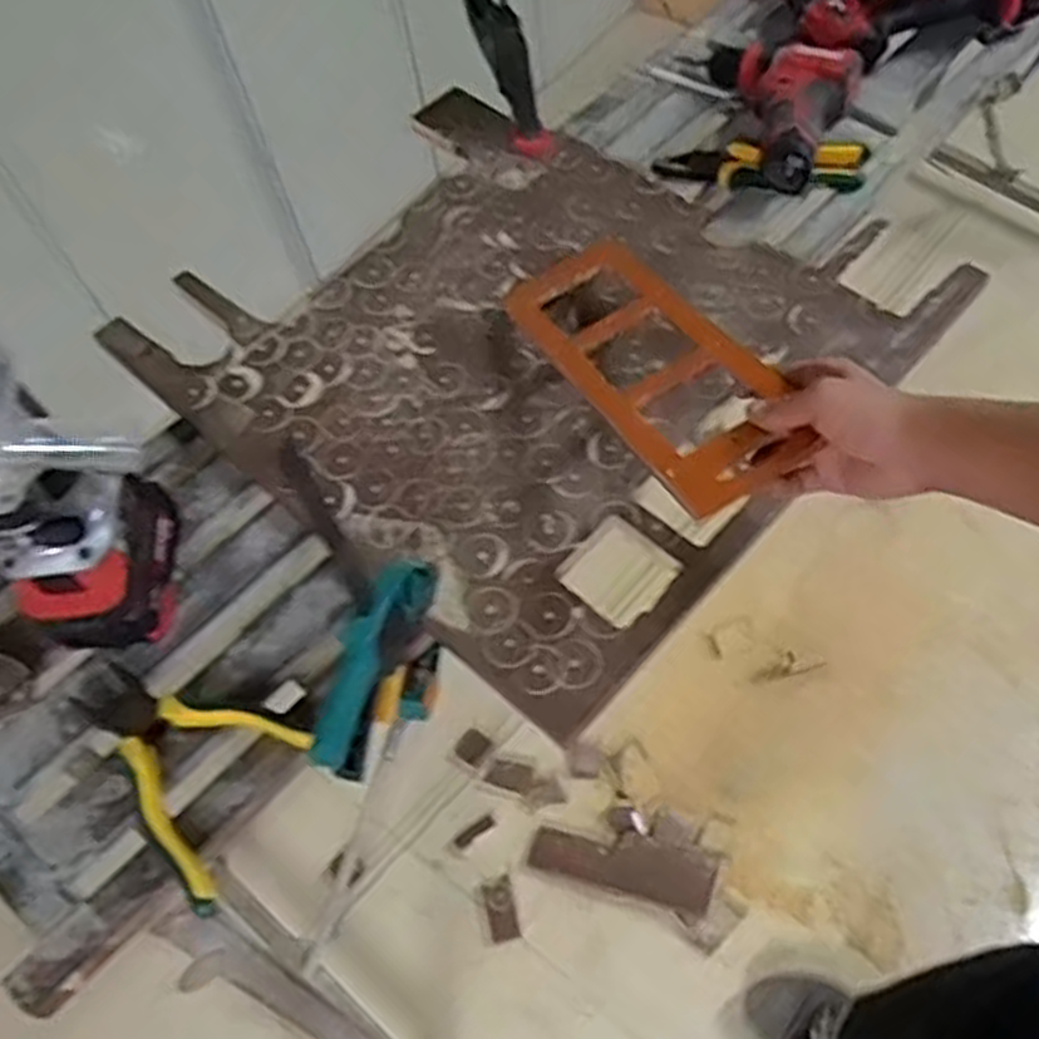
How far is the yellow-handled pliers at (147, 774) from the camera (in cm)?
64.1
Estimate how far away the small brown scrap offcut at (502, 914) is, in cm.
142.5
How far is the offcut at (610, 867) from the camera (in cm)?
145.2
